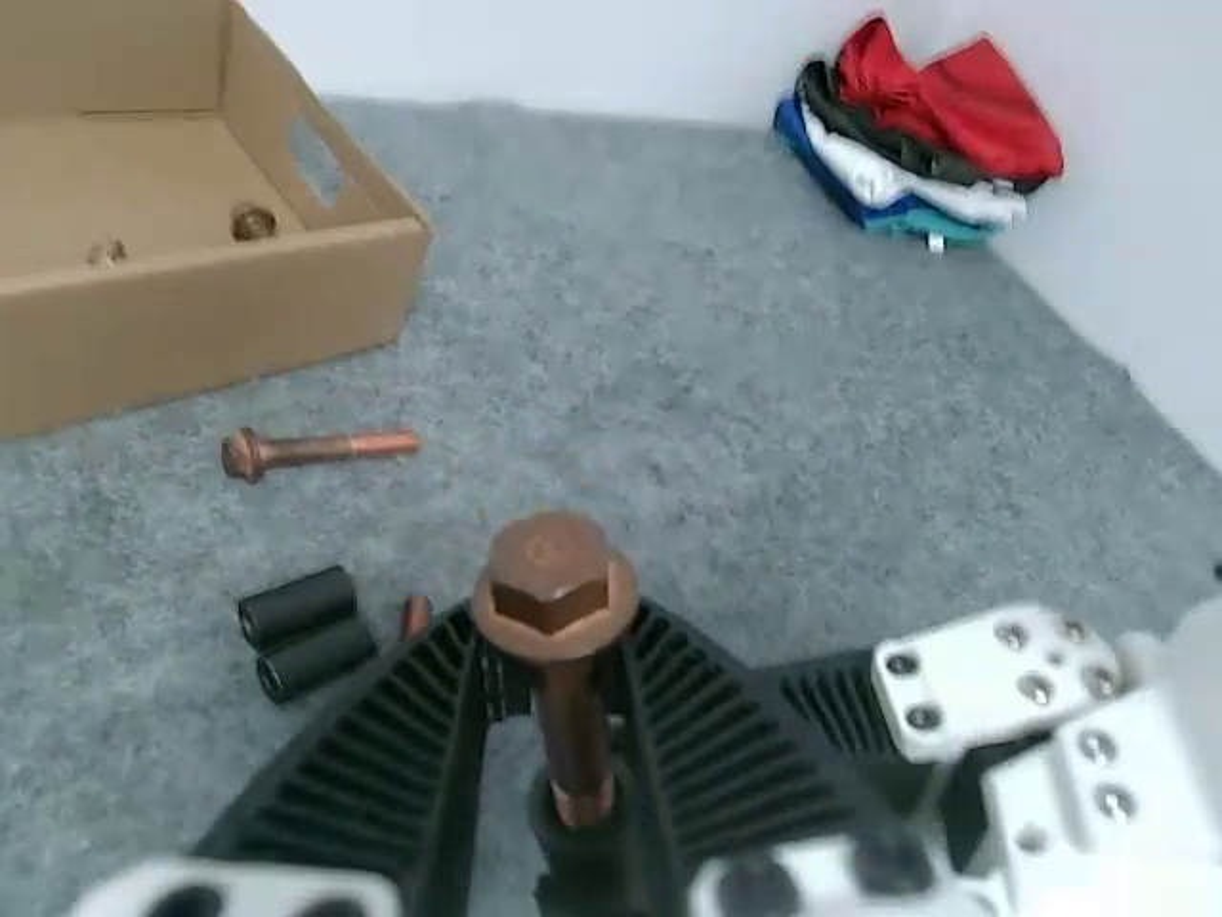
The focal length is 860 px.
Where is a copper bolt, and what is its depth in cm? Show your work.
Location: (249, 453)
Endpoints: (222, 455), (394, 455)
Apparent size = 394 - 222 = 172 px
Actual size ≈ 6.5 cm
Depth = focal length * actual size / apparent size = 860 * 6.5 / 172 = 32.5 cm
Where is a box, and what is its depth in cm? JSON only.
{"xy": [155, 115], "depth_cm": 43.2}
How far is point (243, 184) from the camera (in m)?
0.427
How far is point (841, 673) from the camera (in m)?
0.158
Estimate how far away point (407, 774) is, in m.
0.091
